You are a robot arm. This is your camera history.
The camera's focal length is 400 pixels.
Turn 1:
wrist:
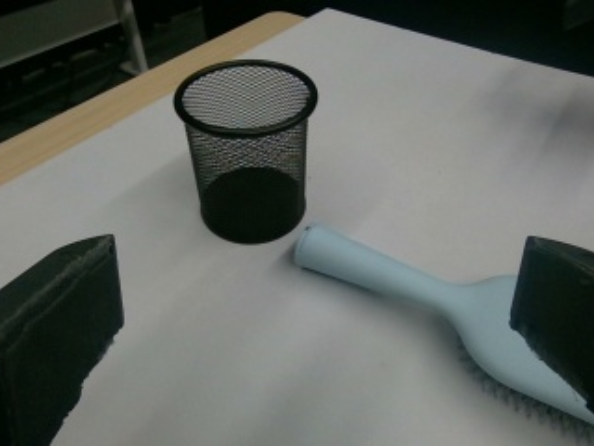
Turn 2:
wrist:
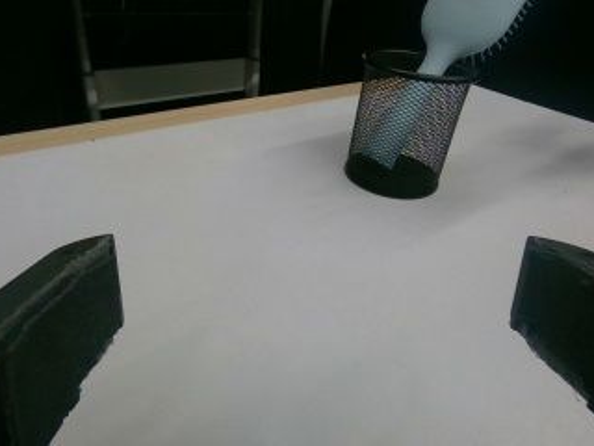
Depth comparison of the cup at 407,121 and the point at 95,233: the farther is the cup at 407,121.
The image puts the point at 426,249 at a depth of 11.2 inches.
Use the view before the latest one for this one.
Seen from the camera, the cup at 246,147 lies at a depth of 9.1 inches.
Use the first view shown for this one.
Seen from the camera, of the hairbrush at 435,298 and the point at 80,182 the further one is the point at 80,182.
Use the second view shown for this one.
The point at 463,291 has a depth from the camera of 10.0 inches.
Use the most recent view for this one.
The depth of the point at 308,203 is 12.5 inches.
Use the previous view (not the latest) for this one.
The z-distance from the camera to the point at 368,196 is 13.3 inches.
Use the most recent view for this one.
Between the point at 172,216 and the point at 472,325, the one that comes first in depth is the point at 472,325.
